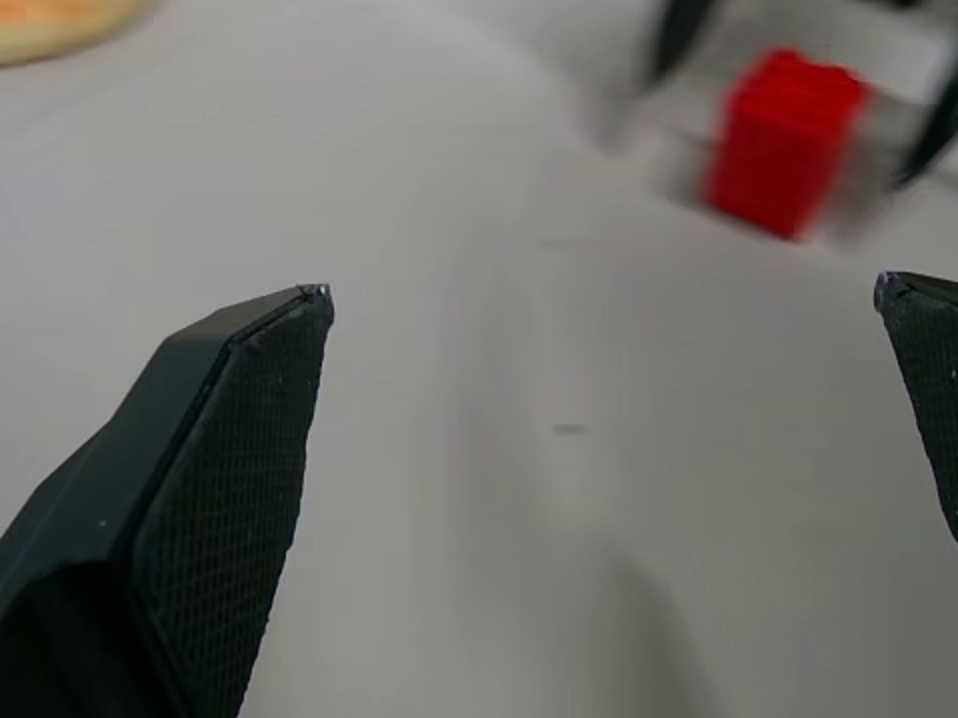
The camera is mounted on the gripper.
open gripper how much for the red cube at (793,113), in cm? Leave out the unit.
3.5
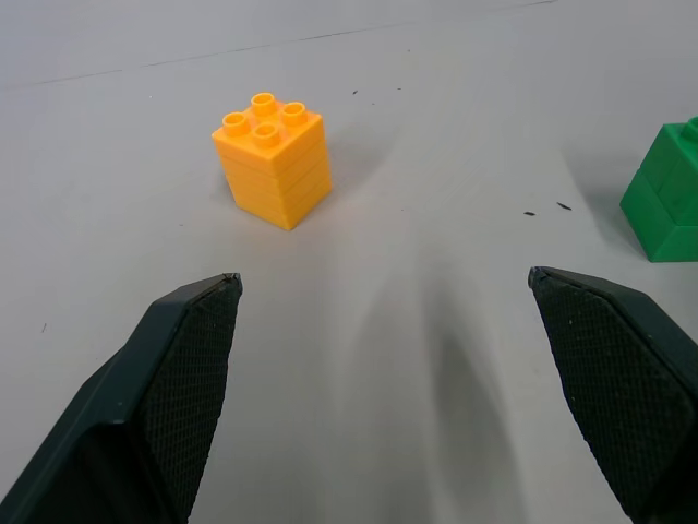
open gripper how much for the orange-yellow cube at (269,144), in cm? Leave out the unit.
4.2
